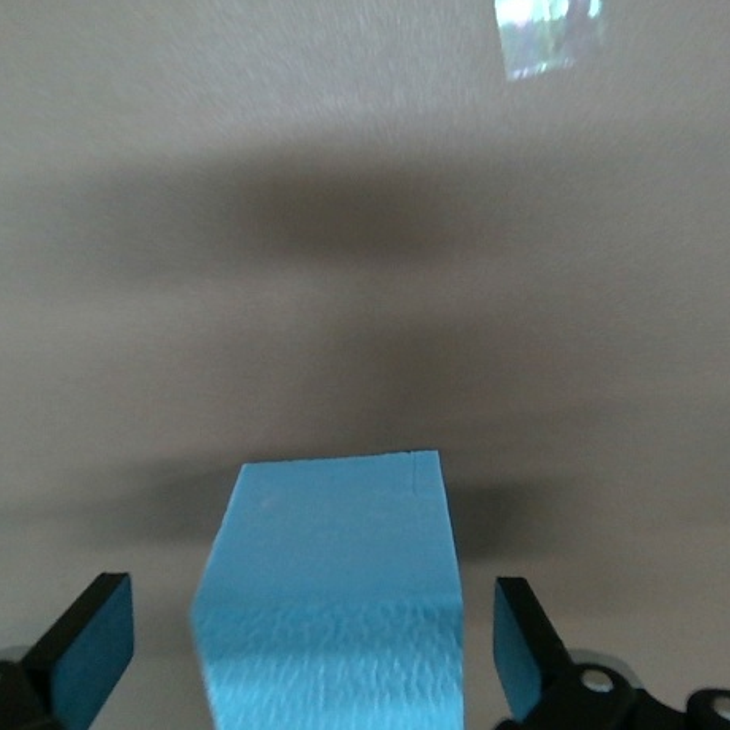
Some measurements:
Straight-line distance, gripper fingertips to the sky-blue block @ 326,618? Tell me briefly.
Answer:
Right now, the sky-blue block @ 326,618 is 36 mm from the gripper tips.
